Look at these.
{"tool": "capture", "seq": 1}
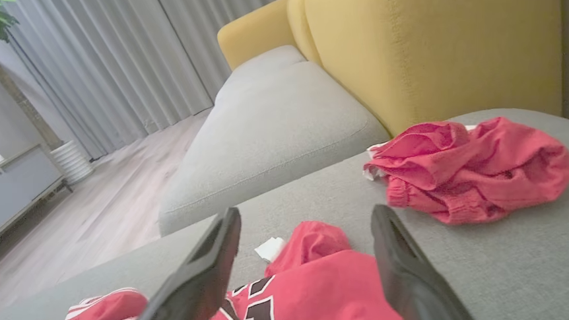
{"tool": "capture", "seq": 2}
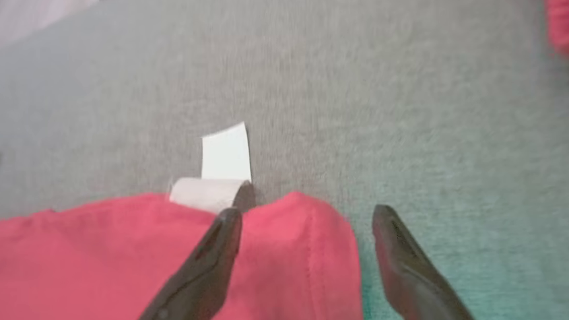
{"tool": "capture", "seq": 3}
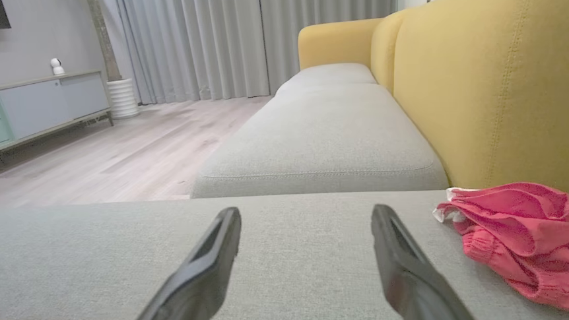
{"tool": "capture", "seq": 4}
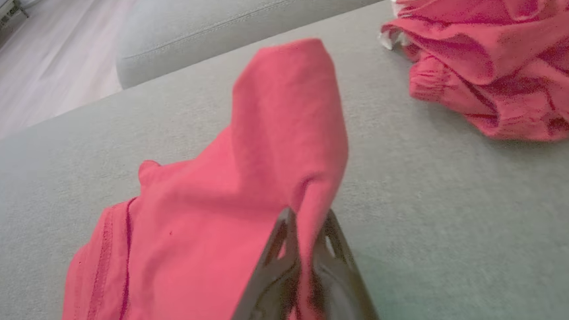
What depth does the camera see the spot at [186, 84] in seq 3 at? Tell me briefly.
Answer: Close to 4.13 m.
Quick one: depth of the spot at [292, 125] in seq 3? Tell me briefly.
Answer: 0.91 m, roughly.
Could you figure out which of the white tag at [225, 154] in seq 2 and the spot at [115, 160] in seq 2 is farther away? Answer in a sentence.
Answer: The more distant is the spot at [115, 160] in seq 2.
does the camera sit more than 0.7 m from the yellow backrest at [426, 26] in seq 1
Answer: no
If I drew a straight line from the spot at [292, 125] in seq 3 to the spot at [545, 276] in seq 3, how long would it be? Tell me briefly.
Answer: Around 0.73 m, point to point.
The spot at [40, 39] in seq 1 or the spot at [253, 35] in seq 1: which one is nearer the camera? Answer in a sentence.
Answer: The nearer one is the spot at [253, 35] in seq 1.
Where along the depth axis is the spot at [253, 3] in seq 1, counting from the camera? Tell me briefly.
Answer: Approximately 3.60 m.
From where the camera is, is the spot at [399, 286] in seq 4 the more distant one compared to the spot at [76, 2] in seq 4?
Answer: no
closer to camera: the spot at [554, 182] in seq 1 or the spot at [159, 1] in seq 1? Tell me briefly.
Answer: The spot at [554, 182] in seq 1, I think.
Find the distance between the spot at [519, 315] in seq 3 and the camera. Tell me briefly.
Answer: About 0.23 m from the camera.
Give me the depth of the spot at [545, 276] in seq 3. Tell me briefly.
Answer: 0.22 m or so.
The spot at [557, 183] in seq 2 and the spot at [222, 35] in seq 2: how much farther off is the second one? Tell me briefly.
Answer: Looks like 0.10 m.
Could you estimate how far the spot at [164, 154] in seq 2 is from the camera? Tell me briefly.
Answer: 0.18 m or so.
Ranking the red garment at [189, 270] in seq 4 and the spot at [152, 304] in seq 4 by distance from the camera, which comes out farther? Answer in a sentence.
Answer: I'd go with the spot at [152, 304] in seq 4.
